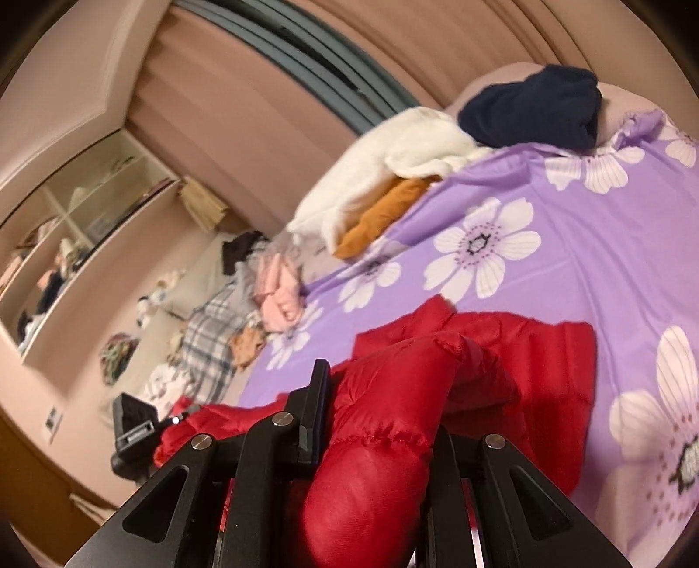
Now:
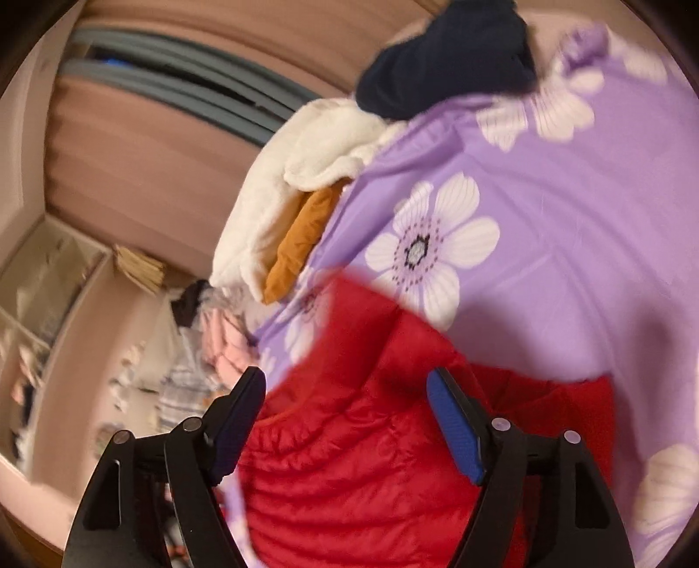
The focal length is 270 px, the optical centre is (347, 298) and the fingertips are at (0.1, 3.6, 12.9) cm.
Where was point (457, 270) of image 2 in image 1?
[505, 260]
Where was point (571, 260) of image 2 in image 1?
[581, 265]
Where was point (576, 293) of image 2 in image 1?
[580, 284]
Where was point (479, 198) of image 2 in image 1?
[532, 218]
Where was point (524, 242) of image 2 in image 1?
[555, 250]
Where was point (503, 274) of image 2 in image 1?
[537, 267]
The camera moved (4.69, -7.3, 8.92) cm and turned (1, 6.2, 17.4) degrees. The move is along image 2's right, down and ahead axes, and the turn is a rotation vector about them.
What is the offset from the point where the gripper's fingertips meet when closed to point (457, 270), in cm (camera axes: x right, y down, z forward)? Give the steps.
Match in image 1: (505, 260)
Lens distortion: too large to triangulate
Depth ≈ 23.5 cm
Right of the camera ≈ 10.2 cm
Down from the camera ≈ -2.6 cm
From the fingertips = (right, down, depth) - fingertips = (10.2, -2.6, 23.5) - (0.1, 3.6, 12.9) = (10.1, -6.2, 10.6) cm
Would the fingertips close on that exact spot? no
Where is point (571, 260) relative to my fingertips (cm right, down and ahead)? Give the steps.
Match in image 1: (581, 265)
Lens distortion: too large to triangulate
Depth ≈ 13.7 cm
Right of the camera ≈ 15.4 cm
Down from the camera ≈ -2.6 cm
From the fingertips = (right, down, depth) - fingertips = (15.4, -2.6, 13.7) - (0.1, 3.6, 12.9) = (15.3, -6.2, 0.8) cm
Would the fingertips close on that exact spot? no
